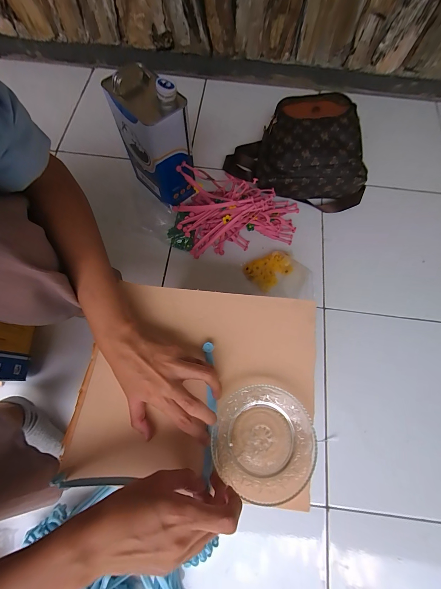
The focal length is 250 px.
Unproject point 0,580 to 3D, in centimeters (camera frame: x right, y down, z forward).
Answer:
(-15.5, 20.2, 17.6)

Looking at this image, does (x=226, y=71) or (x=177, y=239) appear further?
(x=226, y=71)

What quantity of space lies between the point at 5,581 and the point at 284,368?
297 millimetres

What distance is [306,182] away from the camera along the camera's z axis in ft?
2.007

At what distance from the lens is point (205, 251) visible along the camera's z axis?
64.1 centimetres

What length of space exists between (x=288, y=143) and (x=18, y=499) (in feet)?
2.493

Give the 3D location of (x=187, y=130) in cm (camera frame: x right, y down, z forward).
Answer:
(-7.1, -34.9, 53.8)

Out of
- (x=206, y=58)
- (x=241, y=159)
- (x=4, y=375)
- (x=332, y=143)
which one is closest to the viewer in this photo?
(x=4, y=375)

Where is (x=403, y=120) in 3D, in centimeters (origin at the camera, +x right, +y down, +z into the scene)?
(66.6, -63.4, 91.3)

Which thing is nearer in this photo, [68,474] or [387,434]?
[68,474]

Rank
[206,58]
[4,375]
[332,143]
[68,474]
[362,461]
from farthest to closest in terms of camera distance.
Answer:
[206,58]
[332,143]
[362,461]
[4,375]
[68,474]

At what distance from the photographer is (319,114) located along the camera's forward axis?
59.7 centimetres

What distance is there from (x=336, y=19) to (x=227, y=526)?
109.8cm

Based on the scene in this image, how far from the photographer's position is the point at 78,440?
0.940 feet

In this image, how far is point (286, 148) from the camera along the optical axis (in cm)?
59.2

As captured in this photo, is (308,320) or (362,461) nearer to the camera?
(308,320)

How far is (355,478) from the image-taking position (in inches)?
19.50

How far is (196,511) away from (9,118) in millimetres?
357

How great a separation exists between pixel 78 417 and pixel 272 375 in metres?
0.239

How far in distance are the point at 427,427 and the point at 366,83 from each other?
100.4cm

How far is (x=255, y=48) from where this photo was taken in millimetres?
763

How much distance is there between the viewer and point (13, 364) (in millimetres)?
476

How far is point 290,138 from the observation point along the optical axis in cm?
58.7
